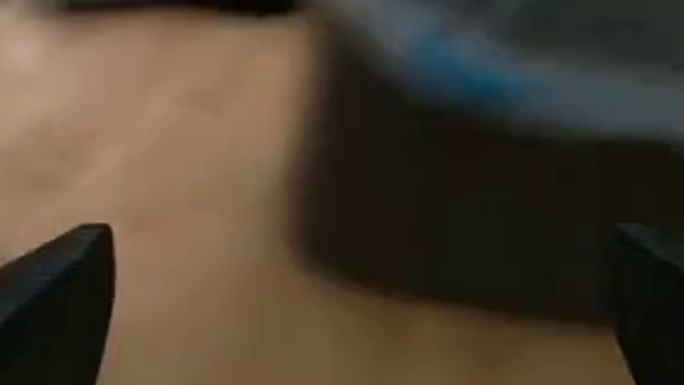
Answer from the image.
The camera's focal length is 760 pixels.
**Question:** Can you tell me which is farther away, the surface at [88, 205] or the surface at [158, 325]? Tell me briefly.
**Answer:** It would be the surface at [88, 205].

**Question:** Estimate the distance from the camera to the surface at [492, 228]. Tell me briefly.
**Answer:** 328mm from the camera.

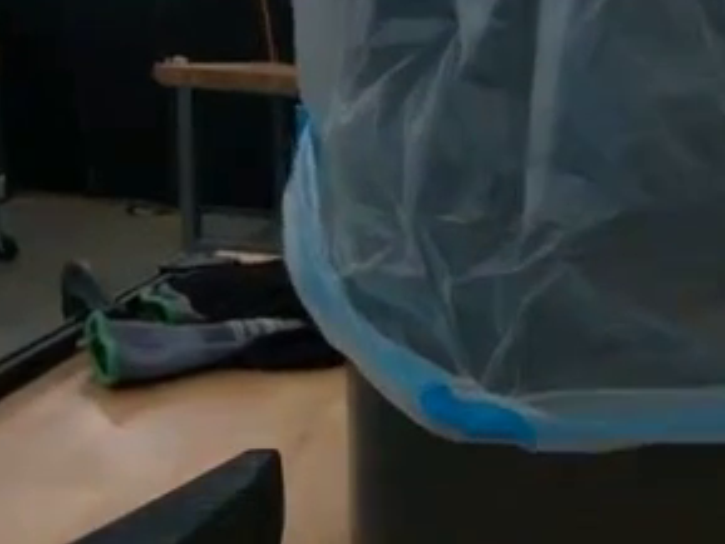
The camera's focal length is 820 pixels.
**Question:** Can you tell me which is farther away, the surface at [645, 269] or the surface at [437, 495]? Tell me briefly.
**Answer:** It would be the surface at [437, 495].

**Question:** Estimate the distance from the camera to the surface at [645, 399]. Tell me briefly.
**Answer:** 260mm from the camera.

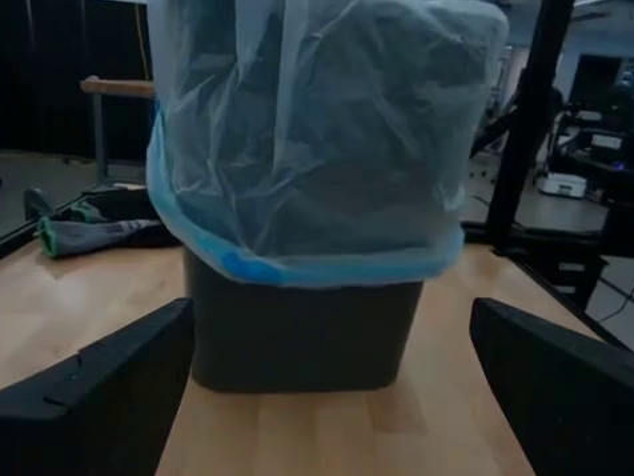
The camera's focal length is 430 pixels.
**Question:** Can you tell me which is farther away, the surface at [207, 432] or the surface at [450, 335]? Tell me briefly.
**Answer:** It would be the surface at [450, 335].

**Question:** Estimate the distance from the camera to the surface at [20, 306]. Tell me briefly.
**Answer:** 439mm from the camera.

